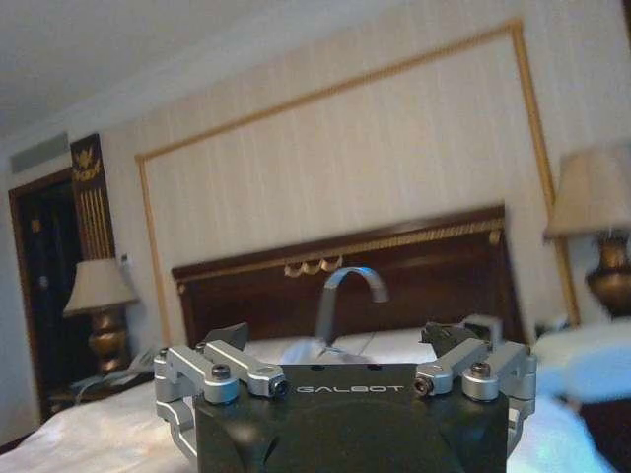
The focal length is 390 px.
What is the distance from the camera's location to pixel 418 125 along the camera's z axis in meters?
1.901

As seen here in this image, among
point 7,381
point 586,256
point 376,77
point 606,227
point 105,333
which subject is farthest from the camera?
point 7,381

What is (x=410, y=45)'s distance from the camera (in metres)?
1.913

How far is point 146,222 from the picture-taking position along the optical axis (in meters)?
2.644

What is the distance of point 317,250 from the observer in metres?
2.079

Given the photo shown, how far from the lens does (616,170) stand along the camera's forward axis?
1309mm

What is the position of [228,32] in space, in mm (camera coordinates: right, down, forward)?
(-534, -1248, 2296)

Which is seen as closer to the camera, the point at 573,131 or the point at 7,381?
the point at 573,131

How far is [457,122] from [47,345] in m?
3.546

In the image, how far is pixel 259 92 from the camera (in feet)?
7.437

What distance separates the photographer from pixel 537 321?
1.705 m

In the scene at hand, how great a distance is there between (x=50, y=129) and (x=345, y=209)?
255.0cm

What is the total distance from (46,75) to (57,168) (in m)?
0.830

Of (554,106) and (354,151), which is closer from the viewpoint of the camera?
(554,106)

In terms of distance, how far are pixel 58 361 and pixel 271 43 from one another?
3.071 metres

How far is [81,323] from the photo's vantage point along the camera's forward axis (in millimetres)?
3425

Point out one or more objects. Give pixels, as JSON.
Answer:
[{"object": "hook", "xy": [326, 307]}]

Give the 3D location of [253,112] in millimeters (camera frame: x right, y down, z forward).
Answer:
(-377, -759, 2284)
